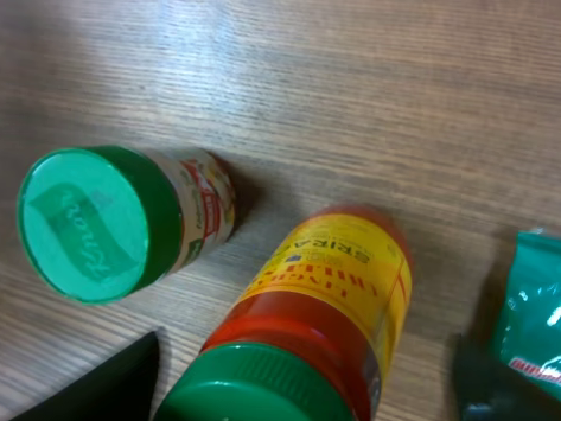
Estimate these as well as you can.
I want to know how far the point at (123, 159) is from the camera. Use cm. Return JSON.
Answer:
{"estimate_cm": 15.8}
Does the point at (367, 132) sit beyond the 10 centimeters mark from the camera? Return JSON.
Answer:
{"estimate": true}
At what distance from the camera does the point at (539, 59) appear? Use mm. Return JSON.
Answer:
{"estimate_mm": 169}
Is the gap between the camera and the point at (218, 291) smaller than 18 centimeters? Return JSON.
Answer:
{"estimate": false}
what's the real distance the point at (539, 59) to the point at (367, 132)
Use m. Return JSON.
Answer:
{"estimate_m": 0.085}
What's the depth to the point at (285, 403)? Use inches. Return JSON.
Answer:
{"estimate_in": 3.1}
